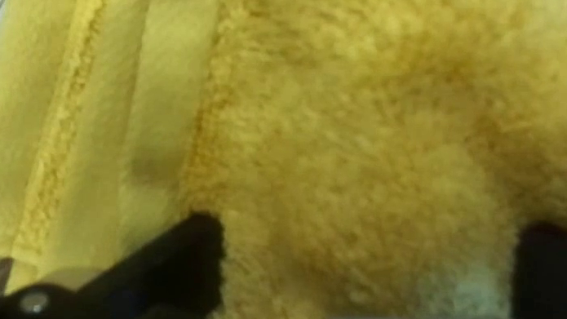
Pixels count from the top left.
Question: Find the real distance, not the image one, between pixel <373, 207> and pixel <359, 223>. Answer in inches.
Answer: 0.2 in

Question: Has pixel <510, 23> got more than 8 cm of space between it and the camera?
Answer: yes

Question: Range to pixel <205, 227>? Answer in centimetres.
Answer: 13.1 cm

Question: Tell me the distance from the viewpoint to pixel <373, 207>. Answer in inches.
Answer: 5.3 in

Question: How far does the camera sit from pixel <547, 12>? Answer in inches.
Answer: 5.0 in

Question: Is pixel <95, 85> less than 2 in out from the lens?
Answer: no

